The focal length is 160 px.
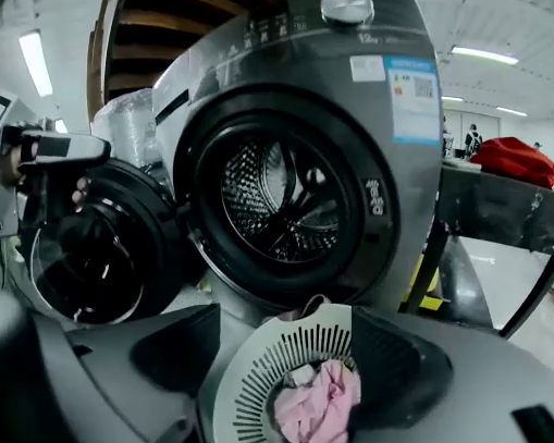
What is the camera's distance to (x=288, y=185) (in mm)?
701

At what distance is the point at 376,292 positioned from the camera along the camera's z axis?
10.23 inches

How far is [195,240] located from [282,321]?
305mm

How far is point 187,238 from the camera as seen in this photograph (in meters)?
0.42

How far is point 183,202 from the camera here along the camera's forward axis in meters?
0.39

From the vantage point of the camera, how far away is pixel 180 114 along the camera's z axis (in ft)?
0.89

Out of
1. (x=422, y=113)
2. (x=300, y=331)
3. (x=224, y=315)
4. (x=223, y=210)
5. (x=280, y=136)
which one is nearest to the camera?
(x=422, y=113)

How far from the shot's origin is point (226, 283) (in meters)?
0.45

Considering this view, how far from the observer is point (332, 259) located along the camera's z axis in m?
0.27

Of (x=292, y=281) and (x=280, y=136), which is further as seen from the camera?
(x=292, y=281)

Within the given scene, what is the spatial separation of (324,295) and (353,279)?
0.08 metres

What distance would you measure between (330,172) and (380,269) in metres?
0.17

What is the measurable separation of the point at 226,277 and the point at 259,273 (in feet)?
0.34

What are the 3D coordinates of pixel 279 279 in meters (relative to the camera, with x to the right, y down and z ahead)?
(0.005, 0.141, 0.385)

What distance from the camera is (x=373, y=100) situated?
13.8 cm

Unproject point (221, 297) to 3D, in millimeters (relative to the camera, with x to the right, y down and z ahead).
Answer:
(-250, 338, 673)

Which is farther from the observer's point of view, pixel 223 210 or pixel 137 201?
pixel 223 210
